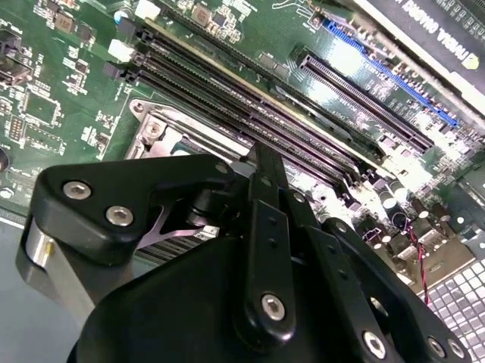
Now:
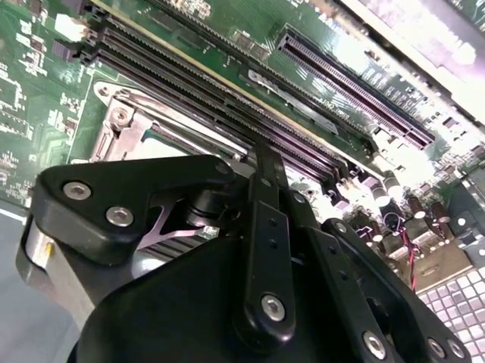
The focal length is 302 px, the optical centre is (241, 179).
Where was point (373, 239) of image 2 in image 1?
[383, 240]
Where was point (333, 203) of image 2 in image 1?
[347, 205]
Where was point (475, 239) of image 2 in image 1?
[475, 233]
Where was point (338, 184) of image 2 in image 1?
[351, 187]
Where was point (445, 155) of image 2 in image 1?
[442, 159]
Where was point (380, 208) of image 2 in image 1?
[387, 210]
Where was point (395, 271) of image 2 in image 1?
[404, 270]
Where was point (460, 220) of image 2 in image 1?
[459, 219]
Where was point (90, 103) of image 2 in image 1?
[124, 120]
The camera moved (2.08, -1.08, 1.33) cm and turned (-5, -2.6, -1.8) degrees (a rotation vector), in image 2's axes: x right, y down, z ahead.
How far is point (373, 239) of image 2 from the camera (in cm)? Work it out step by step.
Match in image 1: (383, 240)
Lens distortion: small
With the camera's turn undone = (383, 240) rotated by (5, 2.6, 1.8) degrees = (396, 219)
Shift in x = 396 - 373 = 23 px
Pixels from centre = 396 - 241 = 155 px
Depth = (focal length * move right - pixels from centre * move ahead) / shift = (302 * 2.08 - 155 * 1.33) / 23 = (628.16 - 206.15) / 23 = 422.01 / 23 = 18.3 cm
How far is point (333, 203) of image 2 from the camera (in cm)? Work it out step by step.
Match in image 1: (347, 205)
Lens distortion: small
With the camera's turn undone = (347, 205) rotated by (5, 2.6, 1.8) degrees = (362, 182)
Shift in x = 362 - 333 = 29 px
Pixels from centre = 362 - 241 = 121 px
Depth = (focal length * move right - pixels from centre * move ahead) / shift = (302 * 2.08 - 121 * 1.33) / 29 = (628.16 - 160.93) / 29 = 467.23 / 29 = 16.1 cm
